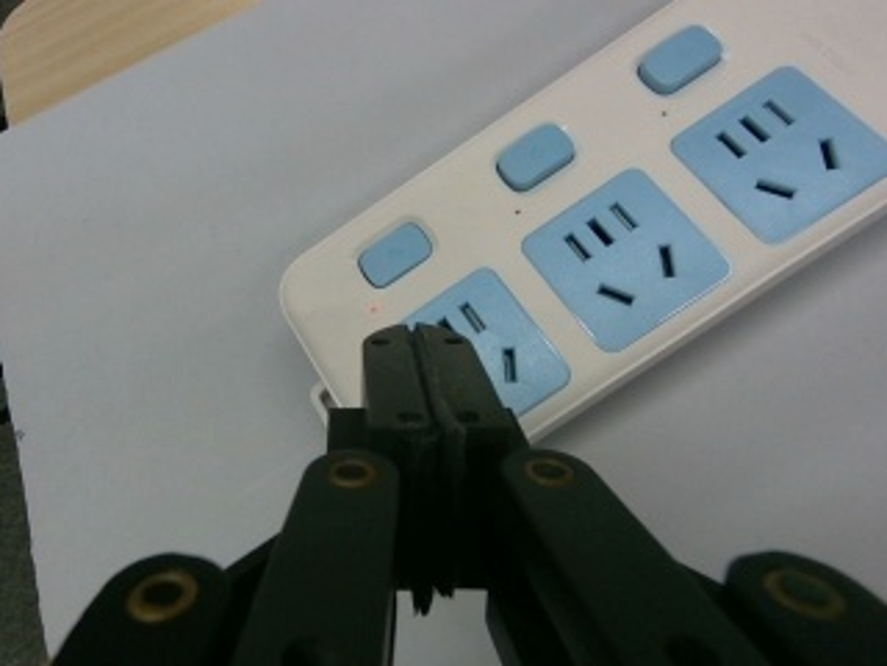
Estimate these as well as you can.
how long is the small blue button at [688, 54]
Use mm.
That's around 19 mm.
